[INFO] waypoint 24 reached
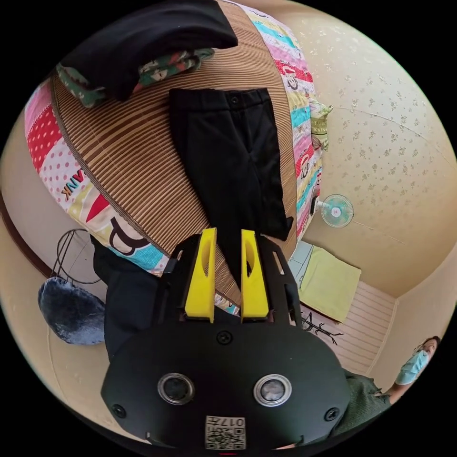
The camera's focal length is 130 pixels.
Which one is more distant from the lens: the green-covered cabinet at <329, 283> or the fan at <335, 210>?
The green-covered cabinet.
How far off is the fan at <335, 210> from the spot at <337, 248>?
1.15 m.
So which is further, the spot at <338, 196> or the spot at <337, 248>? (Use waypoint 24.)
The spot at <337, 248>.
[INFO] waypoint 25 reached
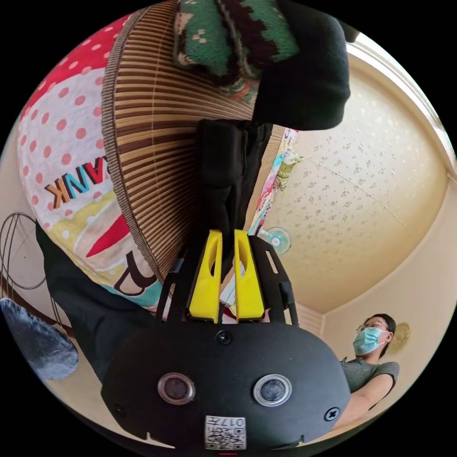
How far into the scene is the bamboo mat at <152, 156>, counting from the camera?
0.12 m.
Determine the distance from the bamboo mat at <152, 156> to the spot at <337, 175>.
1.72 m.
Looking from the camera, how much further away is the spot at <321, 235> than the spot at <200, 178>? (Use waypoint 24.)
1.68 m.
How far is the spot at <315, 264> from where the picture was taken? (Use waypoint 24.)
2.04 m.
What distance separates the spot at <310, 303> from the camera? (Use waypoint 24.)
1.74 m.
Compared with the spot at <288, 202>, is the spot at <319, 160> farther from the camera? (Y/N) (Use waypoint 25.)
N.
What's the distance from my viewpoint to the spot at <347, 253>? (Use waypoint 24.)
1.80 m.
